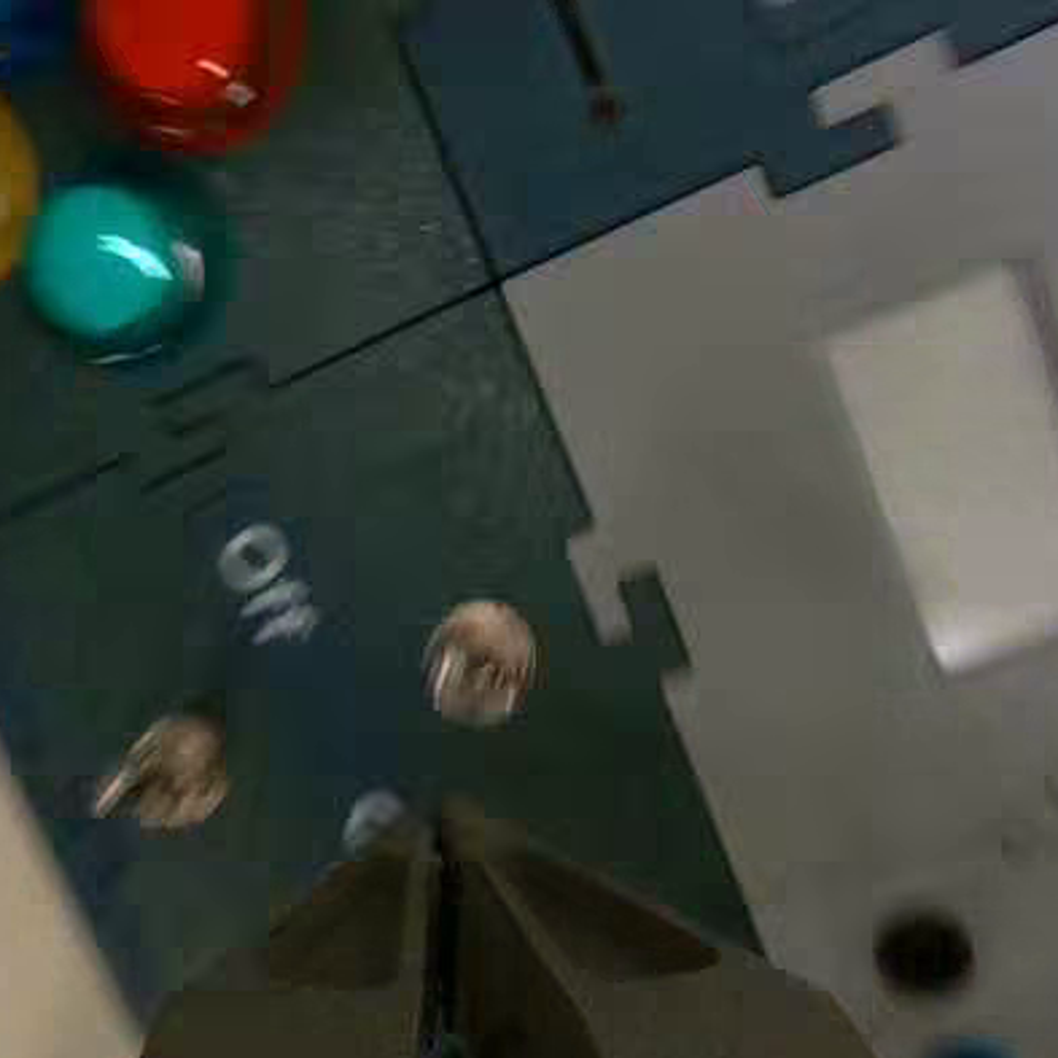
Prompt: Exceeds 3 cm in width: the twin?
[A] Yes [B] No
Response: [B]

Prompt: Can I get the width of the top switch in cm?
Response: 1.7 cm

